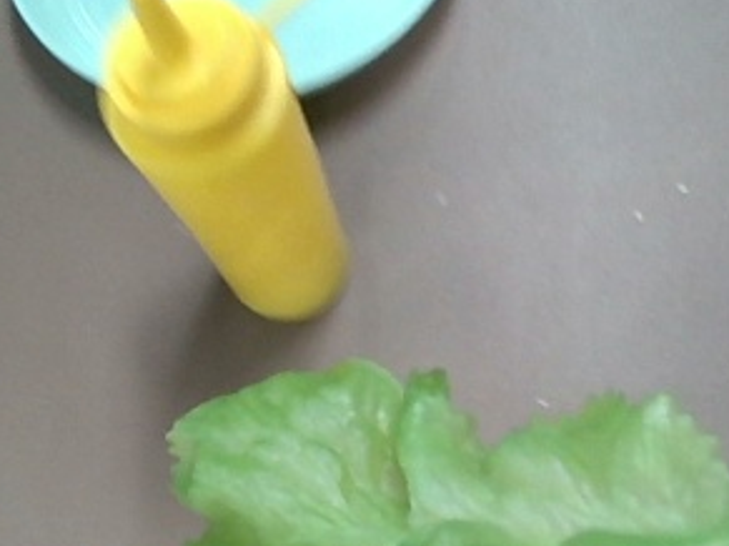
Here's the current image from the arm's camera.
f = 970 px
Okay, how far behind the leaf at (522, 507) does point (269, 284) sit? Measure in cm. A rough figure will do. Tell me briefly.
13 centimetres, approximately.
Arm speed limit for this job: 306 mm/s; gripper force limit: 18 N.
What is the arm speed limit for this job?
The arm speed limit is 306 mm/s.
How far does point (134, 406) sit from the leaf at (522, 507)? Measure in cm. A rough figure will do. Tell me briefly.
roughly 21 centimetres
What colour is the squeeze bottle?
Yellow
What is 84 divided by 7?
12
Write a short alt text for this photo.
A squeeze bottle, a plate and some lettuce sit on a dull brownish-grey surface.
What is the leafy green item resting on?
It is resting on the brownish-grey surface.
which one is more distant point (239, 419) or point (412, 311)
Answer in a sentence.
Point (412, 311) is deeper.
How far is point (246, 123) from where the picture was taken? Measure in cm. A rough figure will do. Answer in a sentence.
I'd estimate 23 centimetres.
